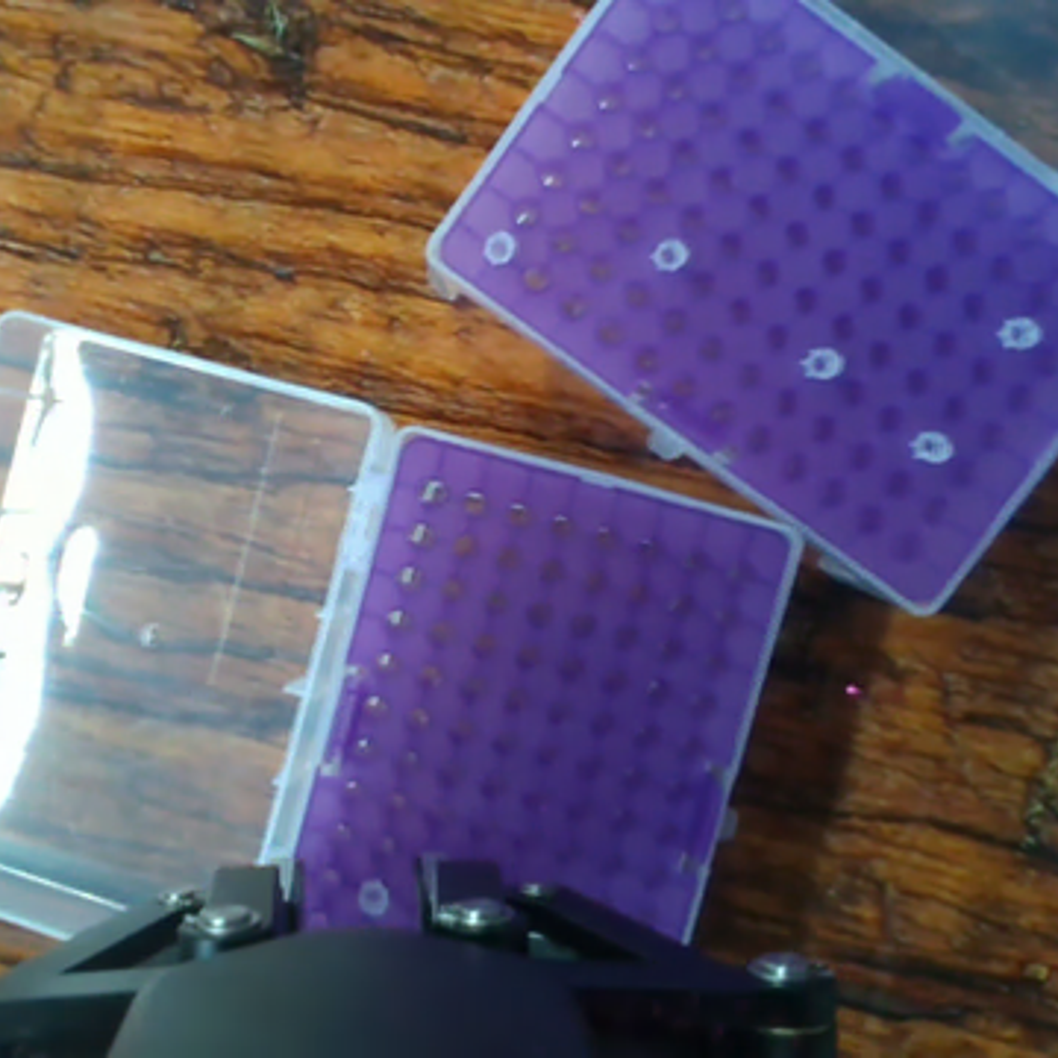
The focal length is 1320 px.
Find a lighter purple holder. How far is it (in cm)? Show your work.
Position in the image: (753, 224)
Opposite edges: (545, 81), (1054, 456)
Size in pixels = √((1054 - 545)² + (456 - 81)²) = 632 px
Physical size ≈ 12.1 cm
Depth = focal length · physical size / size in pixels = 1320 · 12.1 / 632 = 25.3 cm
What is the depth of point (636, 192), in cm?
25.5
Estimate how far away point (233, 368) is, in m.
0.28
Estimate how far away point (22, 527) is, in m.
0.30
